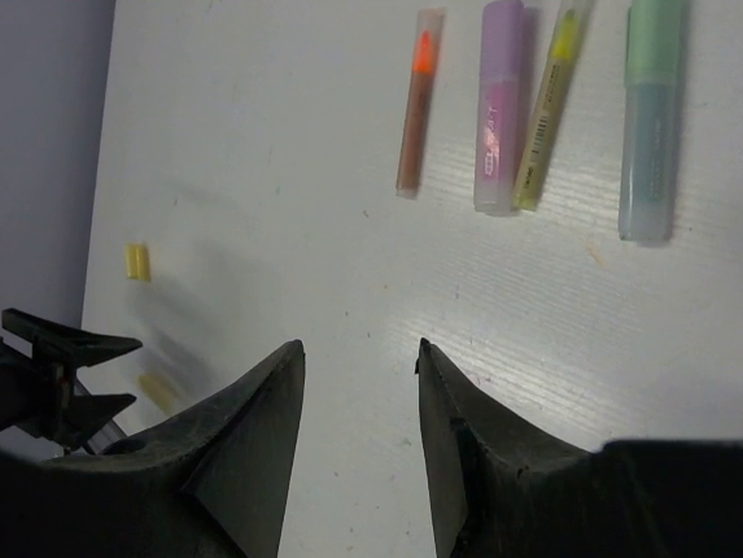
> Is the yellow pen at x=562, y=53 more or less of a hazard to an arm working on the right side of the view than to one on the left?
Options: more | less
more
> Does dragging the yellow pen at x=562, y=53 leftward take it away from the middle of the image?
Options: no | yes
no
